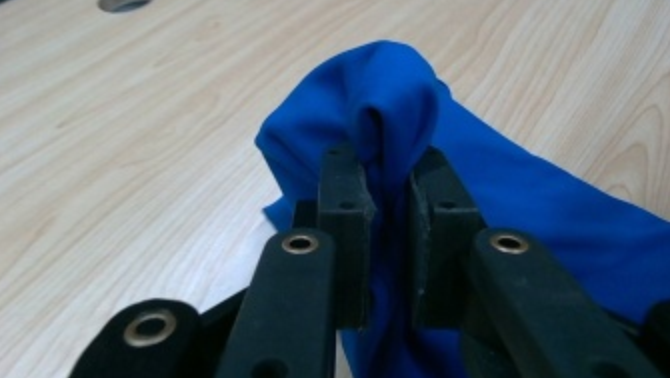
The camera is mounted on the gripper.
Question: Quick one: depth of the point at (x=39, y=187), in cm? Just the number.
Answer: 25.0

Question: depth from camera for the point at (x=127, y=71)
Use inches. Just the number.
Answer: 12.2

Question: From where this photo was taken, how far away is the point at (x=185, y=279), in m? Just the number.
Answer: 0.211

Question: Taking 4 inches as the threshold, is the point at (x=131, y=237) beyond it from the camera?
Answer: Yes

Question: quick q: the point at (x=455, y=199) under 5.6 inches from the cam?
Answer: Yes

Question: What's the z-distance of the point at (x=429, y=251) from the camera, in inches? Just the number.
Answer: 3.1

